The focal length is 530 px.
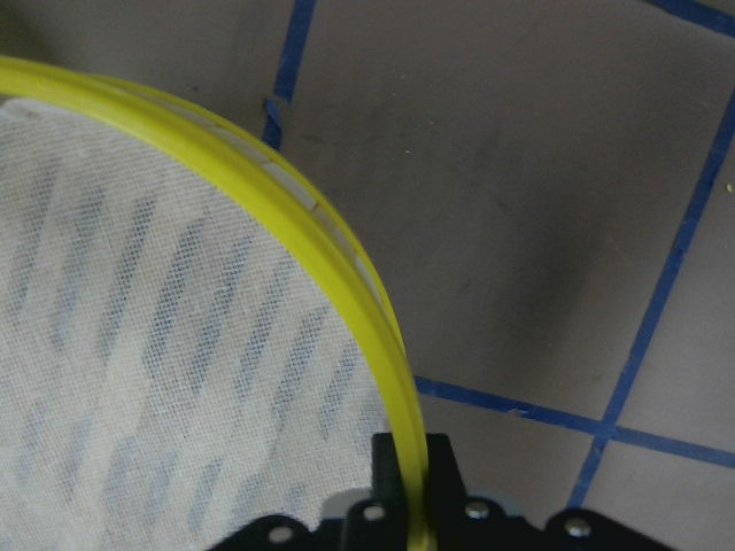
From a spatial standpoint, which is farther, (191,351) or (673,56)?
(673,56)

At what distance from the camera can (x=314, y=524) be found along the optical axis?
17.1 centimetres

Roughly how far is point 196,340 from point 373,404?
0.06 m

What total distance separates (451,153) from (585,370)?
150 millimetres

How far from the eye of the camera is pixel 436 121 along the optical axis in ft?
0.90

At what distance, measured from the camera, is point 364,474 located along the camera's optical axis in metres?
0.16

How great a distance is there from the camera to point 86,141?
0.489 ft

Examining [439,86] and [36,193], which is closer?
[36,193]

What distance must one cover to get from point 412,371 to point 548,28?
19.5 centimetres

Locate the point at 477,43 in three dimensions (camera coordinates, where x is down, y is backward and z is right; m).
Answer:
(-0.118, -0.268, 0.054)

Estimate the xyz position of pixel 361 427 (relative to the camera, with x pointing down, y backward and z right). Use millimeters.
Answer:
(45, -161, -2)

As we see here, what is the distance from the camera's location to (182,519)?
178mm

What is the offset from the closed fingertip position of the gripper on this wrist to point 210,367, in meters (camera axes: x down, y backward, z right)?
(-0.029, -0.007, -0.062)

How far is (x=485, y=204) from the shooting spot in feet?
0.94

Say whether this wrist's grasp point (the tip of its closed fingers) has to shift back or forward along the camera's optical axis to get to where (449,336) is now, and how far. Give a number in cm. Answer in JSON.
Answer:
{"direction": "forward", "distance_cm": 14.2}

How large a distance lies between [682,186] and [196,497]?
0.934 ft

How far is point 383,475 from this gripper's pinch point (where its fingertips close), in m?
0.03

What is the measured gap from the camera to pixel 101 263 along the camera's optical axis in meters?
0.16

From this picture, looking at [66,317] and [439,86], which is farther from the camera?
[439,86]

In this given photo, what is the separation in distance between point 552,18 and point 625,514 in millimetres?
299

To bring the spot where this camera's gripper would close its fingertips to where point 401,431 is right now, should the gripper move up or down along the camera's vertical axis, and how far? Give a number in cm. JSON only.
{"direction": "up", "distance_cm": 2.1}

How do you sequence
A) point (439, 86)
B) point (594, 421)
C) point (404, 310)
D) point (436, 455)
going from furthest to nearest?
point (594, 421)
point (404, 310)
point (439, 86)
point (436, 455)

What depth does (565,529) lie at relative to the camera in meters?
0.11

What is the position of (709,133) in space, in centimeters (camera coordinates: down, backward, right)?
(-7.8, -28.6, 18.3)

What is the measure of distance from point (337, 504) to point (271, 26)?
0.23 metres

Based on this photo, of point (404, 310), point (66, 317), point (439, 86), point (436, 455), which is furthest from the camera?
point (404, 310)

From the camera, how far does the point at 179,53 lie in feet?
0.85
